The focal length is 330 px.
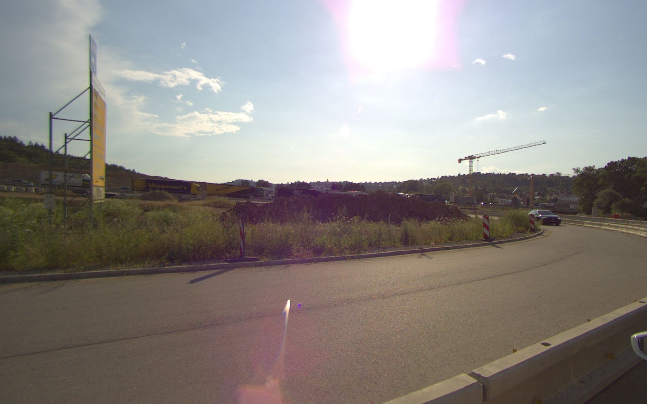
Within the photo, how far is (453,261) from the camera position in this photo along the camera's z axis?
381 inches

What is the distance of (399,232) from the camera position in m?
14.4

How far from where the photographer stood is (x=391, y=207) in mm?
27485

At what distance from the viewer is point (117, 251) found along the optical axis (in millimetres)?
7956

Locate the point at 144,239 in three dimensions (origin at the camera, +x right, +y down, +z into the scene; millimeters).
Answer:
(-4855, 892, 8849)

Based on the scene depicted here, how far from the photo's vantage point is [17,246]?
730 centimetres

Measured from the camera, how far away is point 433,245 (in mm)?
12778

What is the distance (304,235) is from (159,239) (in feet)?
14.5

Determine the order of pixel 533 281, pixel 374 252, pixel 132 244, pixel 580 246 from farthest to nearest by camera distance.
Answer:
pixel 580 246, pixel 374 252, pixel 132 244, pixel 533 281

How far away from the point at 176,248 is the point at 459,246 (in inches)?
410

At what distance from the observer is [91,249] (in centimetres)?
834

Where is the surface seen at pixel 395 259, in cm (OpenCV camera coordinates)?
(204, 156, 971)

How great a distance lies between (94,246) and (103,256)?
1.12 feet

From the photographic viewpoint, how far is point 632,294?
6.01 m

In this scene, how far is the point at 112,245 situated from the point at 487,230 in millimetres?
15461

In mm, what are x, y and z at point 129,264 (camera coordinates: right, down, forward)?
(-4462, 1304, 7532)

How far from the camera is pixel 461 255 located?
10.6 m

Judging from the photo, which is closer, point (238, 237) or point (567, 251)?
point (238, 237)

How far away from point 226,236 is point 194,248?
1.08m

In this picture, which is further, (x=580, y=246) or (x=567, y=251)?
(x=580, y=246)

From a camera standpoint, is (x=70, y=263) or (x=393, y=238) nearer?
(x=70, y=263)

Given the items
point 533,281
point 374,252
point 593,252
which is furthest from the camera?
point 593,252

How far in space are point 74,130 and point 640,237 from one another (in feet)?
83.1
